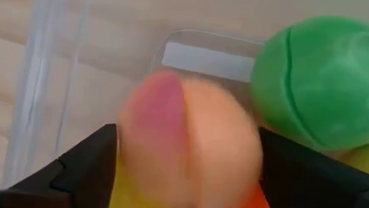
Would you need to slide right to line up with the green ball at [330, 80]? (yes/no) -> yes
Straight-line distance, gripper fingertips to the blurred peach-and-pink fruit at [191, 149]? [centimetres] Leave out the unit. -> 1.8
